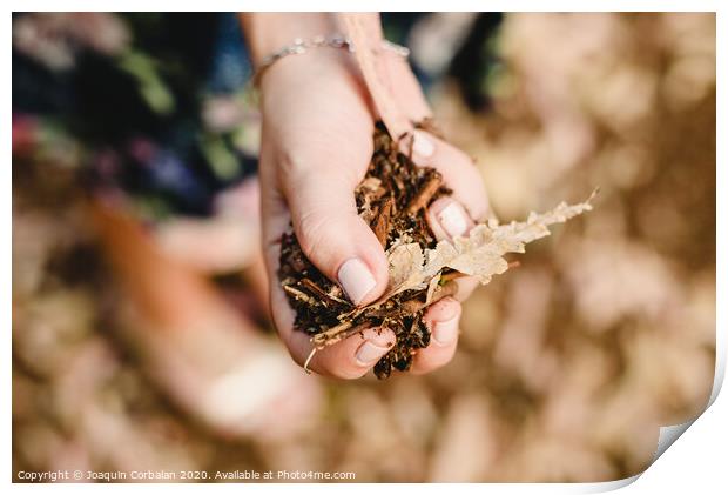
[INFO] physical length of the silver bracelet: 74 millimeters
[INFO] farther one between the dried leaf at (x=471, y=249) and the silver bracelet: the silver bracelet
[INFO] object length the dried leaf at (x=471, y=249): 93 millimeters
